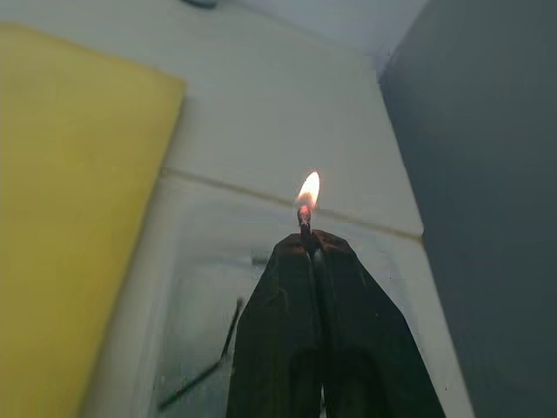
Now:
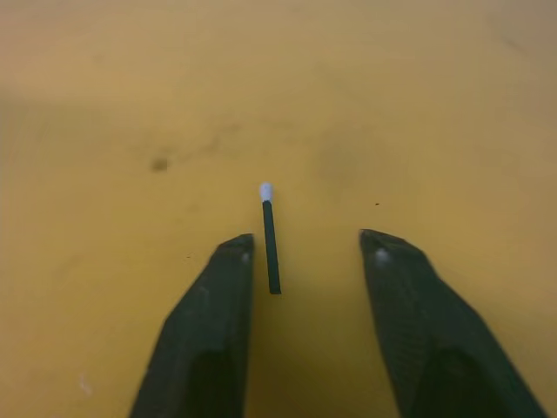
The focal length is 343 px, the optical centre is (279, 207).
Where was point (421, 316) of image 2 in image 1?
on the gripper
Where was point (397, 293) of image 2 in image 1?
on the gripper
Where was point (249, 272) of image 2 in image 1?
on the gripper
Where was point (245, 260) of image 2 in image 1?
on the gripper
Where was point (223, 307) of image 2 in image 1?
on the gripper
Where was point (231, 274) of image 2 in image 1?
on the gripper
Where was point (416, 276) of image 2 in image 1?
on the gripper
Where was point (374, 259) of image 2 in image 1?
on the gripper
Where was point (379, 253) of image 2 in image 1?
on the gripper
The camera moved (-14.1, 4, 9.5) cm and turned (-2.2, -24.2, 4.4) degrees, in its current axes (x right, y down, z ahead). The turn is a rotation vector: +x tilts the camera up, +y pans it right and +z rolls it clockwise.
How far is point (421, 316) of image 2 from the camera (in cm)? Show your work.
Match in image 1: it moves with the camera, so can't triangulate
Estimated depth ≈ 6.4 cm
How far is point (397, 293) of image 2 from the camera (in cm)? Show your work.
Match in image 1: it moves with the camera, so can't triangulate
Estimated depth ≈ 7.3 cm
